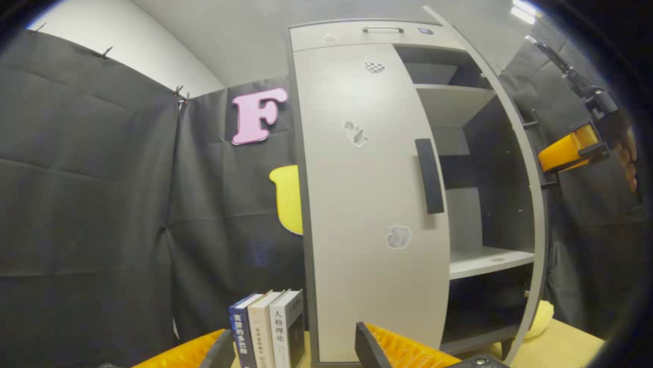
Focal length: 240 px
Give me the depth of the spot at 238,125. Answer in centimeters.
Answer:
119.9 cm
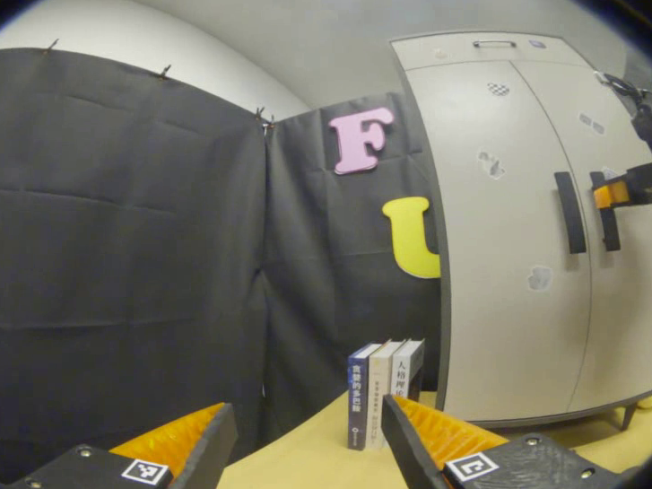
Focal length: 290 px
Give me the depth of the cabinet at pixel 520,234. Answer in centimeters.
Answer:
42.8 cm
